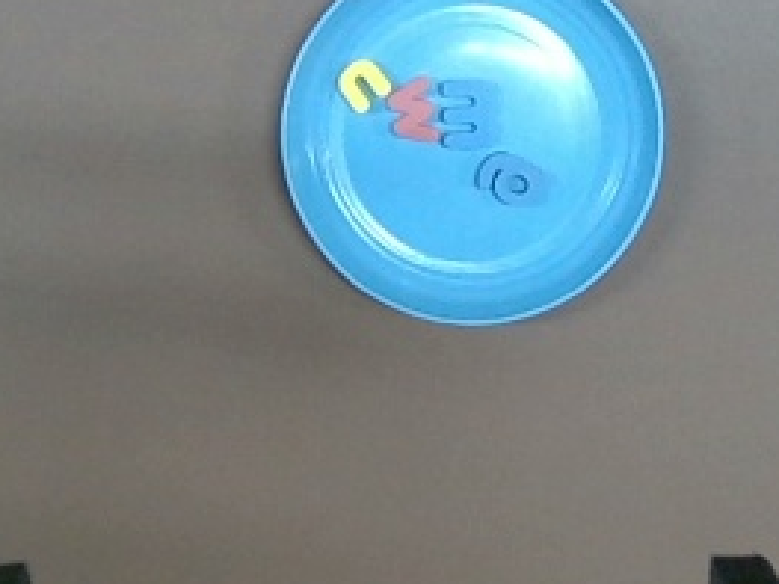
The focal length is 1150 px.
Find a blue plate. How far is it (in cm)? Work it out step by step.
Pixel: (475, 96)
Endpoints: (282, 134), (662, 134)
Span in pixels = 662 − 282 = 380 px
Real span ≈ 19.6 cm
Depth = focal length × real span ÷ span in pixels = 1150 × 19.6 ÷ 380 = 59.3 cm
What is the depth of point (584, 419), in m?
0.628
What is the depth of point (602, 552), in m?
0.636
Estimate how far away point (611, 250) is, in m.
0.597
